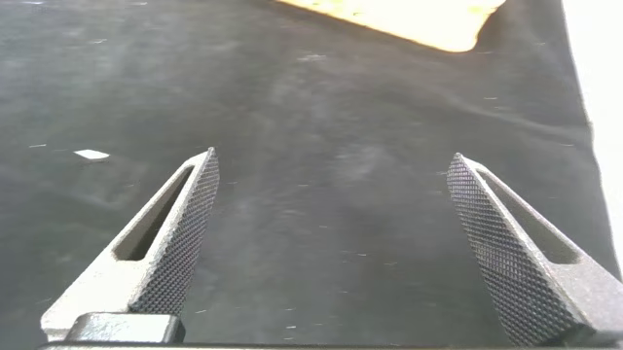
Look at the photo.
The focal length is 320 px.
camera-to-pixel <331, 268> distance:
25.9cm
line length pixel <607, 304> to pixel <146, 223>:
12.1cm
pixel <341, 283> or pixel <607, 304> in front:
pixel <607, 304>
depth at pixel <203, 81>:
33.4cm
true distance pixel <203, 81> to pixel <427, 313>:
30.6cm
